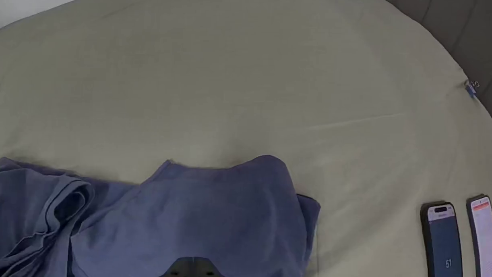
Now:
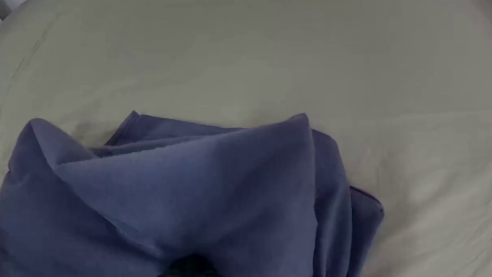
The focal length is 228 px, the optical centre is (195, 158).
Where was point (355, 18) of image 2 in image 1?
[188, 77]
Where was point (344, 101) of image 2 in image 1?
[146, 141]
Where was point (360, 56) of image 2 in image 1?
[173, 109]
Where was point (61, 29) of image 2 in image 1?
[12, 81]
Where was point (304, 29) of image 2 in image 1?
[145, 93]
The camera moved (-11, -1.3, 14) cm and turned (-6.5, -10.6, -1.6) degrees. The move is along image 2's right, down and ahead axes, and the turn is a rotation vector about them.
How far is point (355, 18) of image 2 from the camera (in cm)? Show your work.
Match in image 1: (188, 77)
Lens distortion: too large to triangulate
Depth ≈ 16.7 cm
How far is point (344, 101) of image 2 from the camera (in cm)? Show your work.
Match in image 1: (146, 141)
Lens distortion: too large to triangulate
Depth ≈ 13.4 cm
